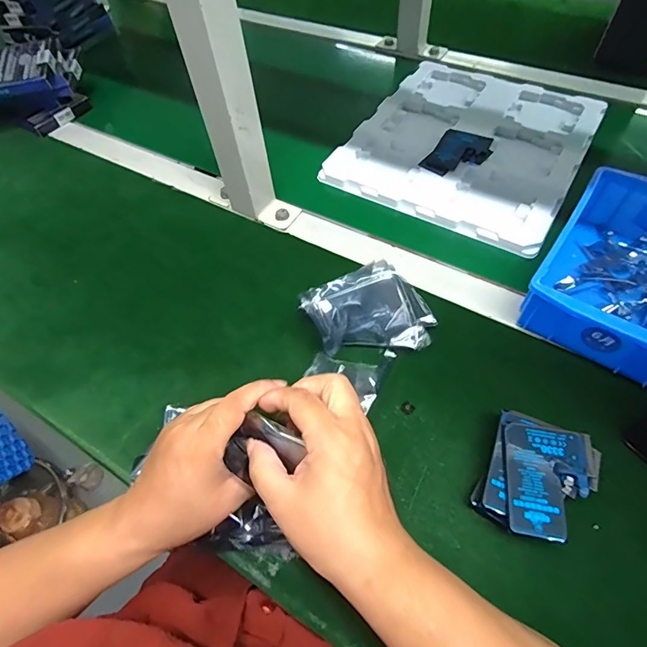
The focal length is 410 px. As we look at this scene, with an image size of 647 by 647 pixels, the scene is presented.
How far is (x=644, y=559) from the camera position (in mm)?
282

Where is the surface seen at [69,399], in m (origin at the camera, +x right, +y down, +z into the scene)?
(-0.234, 0.070, 0.375)

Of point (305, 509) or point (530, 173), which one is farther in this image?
point (530, 173)

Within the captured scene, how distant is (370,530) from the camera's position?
215mm

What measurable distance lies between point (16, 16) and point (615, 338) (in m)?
1.047

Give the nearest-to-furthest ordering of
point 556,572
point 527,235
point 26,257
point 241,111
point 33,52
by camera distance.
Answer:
point 556,572 → point 241,111 → point 527,235 → point 26,257 → point 33,52

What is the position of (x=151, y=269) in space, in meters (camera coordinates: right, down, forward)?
(-0.196, -0.061, 0.464)

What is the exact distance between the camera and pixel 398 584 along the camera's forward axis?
0.681 ft

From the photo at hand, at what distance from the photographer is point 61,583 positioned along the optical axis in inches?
10.34

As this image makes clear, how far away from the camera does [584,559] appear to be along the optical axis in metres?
0.281

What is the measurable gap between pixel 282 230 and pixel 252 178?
0.066m

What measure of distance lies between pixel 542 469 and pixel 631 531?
3.12 inches

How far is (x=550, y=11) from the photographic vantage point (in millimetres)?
743

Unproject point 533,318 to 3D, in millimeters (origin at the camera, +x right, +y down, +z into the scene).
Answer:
(190, -4, 369)

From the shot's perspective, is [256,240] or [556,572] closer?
[556,572]

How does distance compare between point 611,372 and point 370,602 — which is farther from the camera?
point 611,372

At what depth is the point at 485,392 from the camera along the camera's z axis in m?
0.357

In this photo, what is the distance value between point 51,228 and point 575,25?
0.897 meters

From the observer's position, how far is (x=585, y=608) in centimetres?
26.2

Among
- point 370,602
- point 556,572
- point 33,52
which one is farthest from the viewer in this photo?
point 33,52

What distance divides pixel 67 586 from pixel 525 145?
654 millimetres

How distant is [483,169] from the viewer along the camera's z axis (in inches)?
20.15

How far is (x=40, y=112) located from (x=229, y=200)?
385 millimetres
